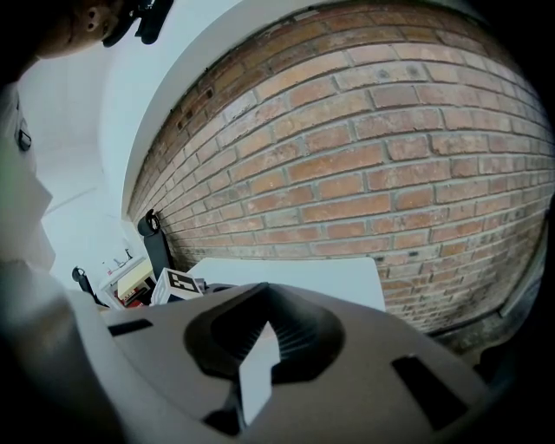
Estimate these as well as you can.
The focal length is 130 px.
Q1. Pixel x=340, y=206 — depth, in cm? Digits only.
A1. 30.6

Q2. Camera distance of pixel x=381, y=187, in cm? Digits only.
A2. 24.7

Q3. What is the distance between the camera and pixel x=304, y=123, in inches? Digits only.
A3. 10.0

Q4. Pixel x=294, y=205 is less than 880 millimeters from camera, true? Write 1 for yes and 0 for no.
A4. 1

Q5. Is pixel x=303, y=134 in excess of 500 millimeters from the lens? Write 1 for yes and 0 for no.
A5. 0

